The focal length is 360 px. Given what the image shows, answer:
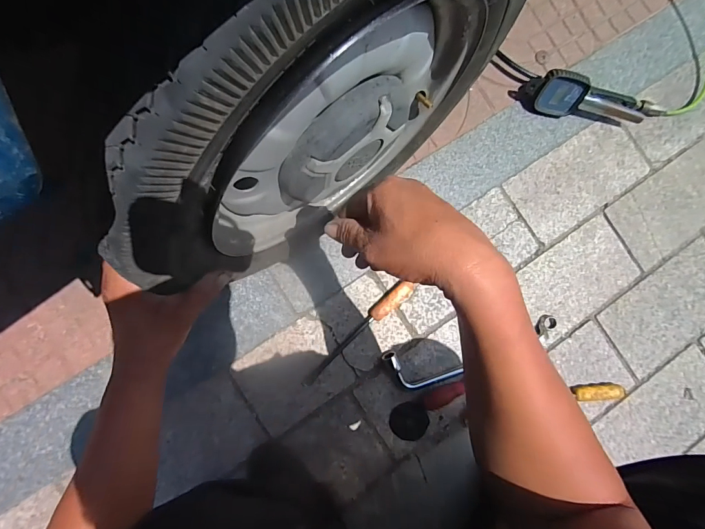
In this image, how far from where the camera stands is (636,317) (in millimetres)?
706

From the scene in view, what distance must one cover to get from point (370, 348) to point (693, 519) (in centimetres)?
44.2

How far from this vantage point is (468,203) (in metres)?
0.701

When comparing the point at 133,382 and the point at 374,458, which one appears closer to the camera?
the point at 133,382

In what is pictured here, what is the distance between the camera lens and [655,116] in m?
0.733

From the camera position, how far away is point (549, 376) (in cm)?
28.2

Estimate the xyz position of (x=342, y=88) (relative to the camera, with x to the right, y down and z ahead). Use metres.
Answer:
(-0.008, -0.135, 0.278)

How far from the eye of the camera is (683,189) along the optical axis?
29.13 inches

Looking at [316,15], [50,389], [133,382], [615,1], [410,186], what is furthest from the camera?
[615,1]

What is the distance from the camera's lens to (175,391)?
2.005 ft

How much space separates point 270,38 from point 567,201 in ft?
2.361

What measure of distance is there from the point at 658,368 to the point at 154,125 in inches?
35.65

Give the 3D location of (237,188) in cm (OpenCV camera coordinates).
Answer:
(-10.1, -6.6, 31.8)

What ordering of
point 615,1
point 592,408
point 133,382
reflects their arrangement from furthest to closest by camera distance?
point 615,1, point 592,408, point 133,382

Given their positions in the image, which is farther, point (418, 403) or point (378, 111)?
point (418, 403)

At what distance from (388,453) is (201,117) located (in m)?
0.628

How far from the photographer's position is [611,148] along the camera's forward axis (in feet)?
2.408

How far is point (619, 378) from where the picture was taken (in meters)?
0.688

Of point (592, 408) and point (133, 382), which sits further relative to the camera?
point (592, 408)

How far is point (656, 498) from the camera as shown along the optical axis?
300 millimetres

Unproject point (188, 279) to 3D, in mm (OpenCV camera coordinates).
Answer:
(-149, 14, 331)

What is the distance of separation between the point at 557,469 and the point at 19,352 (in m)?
0.749

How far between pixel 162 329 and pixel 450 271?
10.45 inches
